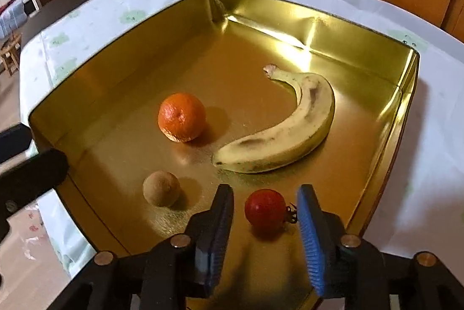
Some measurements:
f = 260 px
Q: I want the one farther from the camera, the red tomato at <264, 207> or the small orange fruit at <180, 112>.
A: small orange fruit
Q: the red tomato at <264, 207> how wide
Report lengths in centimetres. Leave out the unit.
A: 2.6
